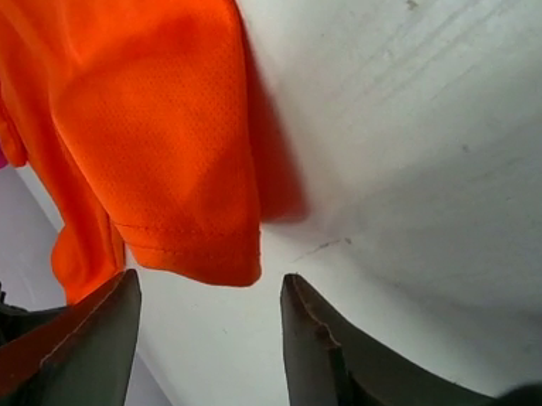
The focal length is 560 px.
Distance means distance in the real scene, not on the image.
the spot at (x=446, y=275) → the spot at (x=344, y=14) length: 0.06 meters
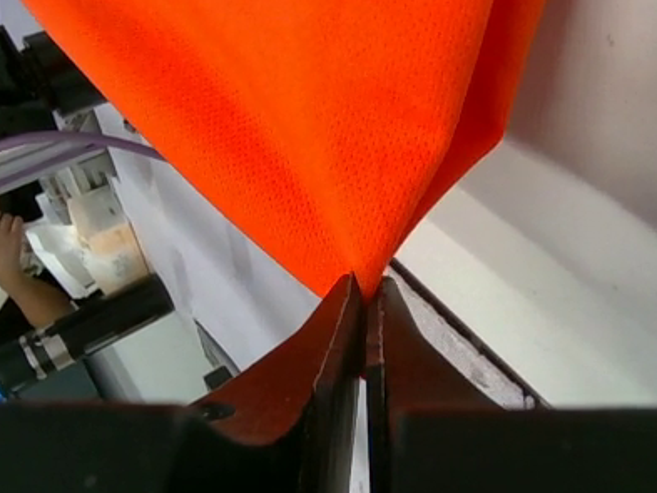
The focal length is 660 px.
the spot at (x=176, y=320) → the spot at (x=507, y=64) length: 0.99 meters
